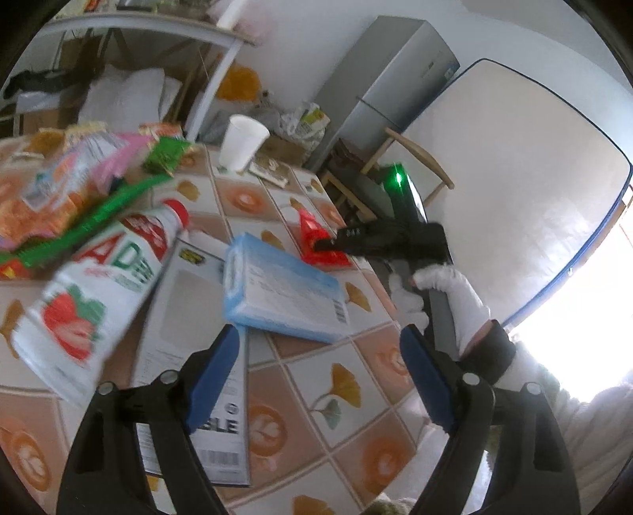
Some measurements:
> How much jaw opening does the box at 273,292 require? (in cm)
7.2 cm.
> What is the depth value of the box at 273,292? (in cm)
19.0 cm.
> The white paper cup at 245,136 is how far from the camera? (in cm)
33.2 cm.
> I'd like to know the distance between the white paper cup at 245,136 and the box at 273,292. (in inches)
10.9 in.
